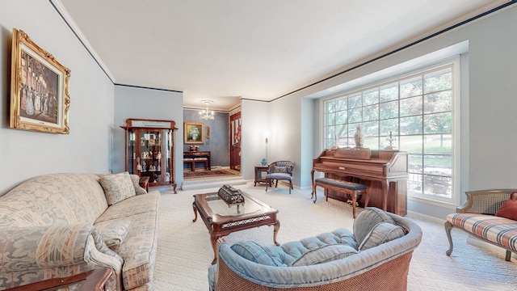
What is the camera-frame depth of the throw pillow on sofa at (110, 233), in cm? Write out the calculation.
Opposite edges: (103, 240), (130, 220)
Real size parallel to the image plane ≈ 25.4 cm
Size in pixels = √((130 − 103)² + (240 − 220)²) = 34 px
Focal length ≈ 190 px
Distance from the camera = focal length × real size ÷ size in pixels = 190 × 25.4 ÷ 34 = 141.9 cm
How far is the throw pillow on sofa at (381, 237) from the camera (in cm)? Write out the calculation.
Opposite edges: (358, 249), (405, 231)
Real size parallel to the image plane ≈ 26.8 cm
Size in pixels = √((405 − 358)² + (249 − 231)²) = 50 px
Distance from the camera = focal length × real size ÷ size in pixels = 190 × 26.8 ÷ 50 = 101.8 cm
